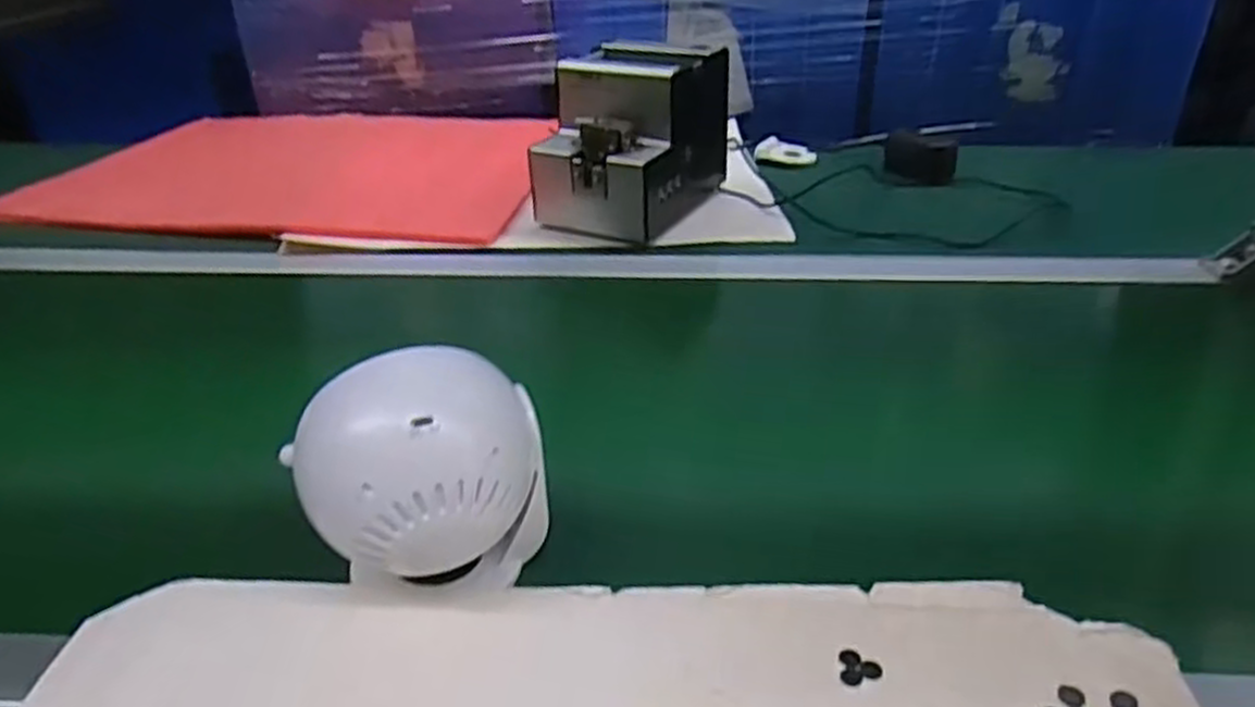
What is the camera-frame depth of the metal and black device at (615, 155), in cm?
84.9
